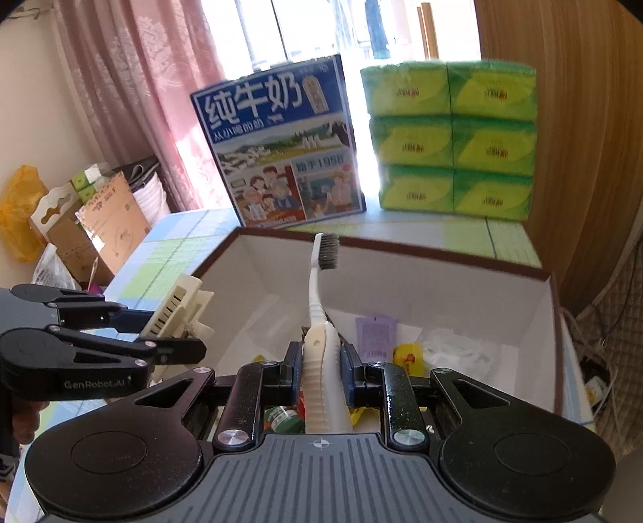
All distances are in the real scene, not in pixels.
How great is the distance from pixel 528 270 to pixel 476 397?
0.642 feet

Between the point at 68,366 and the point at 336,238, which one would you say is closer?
the point at 68,366

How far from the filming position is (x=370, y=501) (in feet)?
0.13

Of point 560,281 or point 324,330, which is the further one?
point 560,281

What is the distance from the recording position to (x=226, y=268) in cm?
34.2

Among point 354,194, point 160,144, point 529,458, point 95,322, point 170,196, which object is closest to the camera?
point 529,458

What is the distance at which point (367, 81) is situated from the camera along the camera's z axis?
0.37 metres

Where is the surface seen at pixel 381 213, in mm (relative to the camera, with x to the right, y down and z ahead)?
(106, -113, 510)

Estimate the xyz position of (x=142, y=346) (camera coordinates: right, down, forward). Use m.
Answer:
(-0.103, 0.039, 0.149)

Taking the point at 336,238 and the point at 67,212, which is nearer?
the point at 336,238

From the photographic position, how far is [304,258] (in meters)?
0.33

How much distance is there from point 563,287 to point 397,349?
2.304 feet

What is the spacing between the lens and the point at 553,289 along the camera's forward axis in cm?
19.1

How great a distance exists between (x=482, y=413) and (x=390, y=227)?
43.8cm

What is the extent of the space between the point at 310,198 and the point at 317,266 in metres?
0.34

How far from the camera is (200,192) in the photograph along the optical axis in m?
1.58

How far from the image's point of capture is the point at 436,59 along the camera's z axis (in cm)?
32.5

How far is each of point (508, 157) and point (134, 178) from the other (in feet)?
5.04

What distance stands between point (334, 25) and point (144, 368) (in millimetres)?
1873

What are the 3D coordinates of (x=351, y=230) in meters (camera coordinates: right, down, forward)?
(0.051, -0.079, 0.492)

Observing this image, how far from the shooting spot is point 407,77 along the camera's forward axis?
1.133ft

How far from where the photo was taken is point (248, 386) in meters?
0.08

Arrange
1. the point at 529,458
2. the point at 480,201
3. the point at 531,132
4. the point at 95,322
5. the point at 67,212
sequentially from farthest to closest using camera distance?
the point at 67,212 > the point at 480,201 > the point at 531,132 > the point at 95,322 > the point at 529,458
